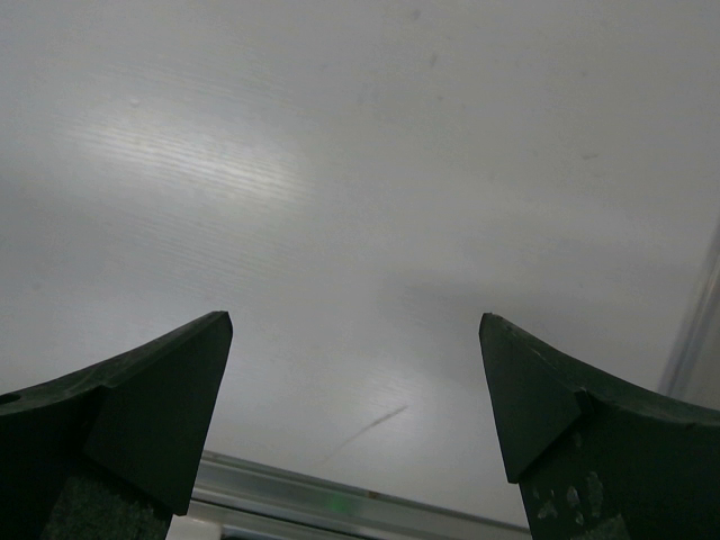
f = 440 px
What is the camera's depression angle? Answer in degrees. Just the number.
82
